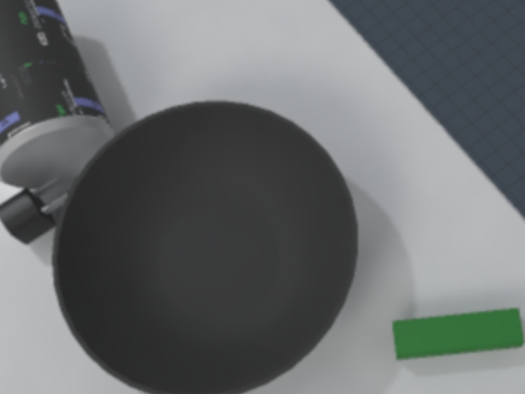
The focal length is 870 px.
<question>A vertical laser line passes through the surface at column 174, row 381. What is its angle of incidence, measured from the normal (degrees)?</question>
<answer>58</answer>
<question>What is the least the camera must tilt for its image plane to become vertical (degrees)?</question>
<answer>69</answer>
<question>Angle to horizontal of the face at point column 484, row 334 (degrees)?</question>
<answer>0</answer>
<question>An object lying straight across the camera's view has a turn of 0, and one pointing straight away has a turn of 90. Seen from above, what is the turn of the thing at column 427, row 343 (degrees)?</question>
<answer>4</answer>
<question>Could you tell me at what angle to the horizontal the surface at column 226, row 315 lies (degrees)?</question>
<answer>2</answer>
